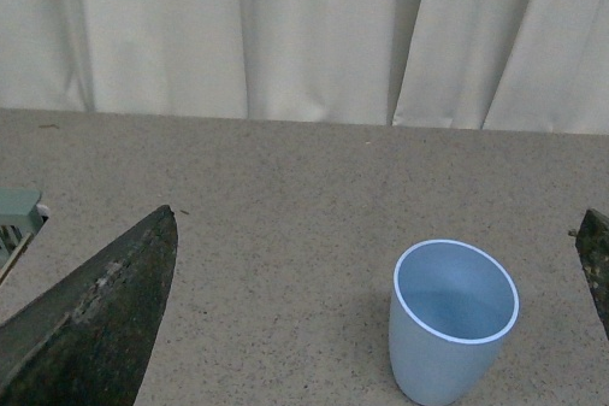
1. Is the blue cup within a radius of 500 millimeters around the gripper fingertips?
yes
